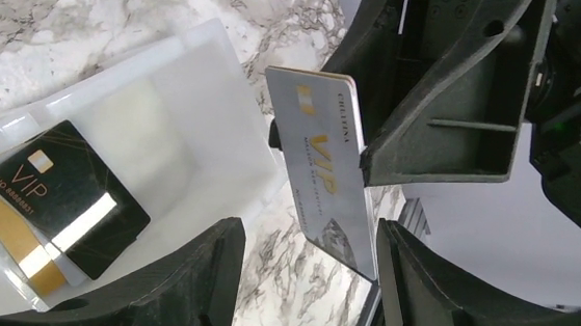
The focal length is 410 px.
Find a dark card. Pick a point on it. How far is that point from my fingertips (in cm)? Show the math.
Where the fingertips would meet: pixel (309, 229), depth: about 14.9 cm
Dark card: pixel (57, 182), depth: about 23.3 cm
Forward = object depth - fingertip depth = 23.3 - 14.9 = 8.4 cm
Right of the fingertips: about -14.9 cm
Down from the fingertips: about -1.6 cm
Distance = sqrt(forward^2 + right^2 + down^2) = sqrt(8.4^2 + (-14.9)^2 + (-1.6)^2) = 17.2 cm
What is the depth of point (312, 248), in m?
0.468
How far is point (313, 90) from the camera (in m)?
0.146
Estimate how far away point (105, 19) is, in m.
0.269
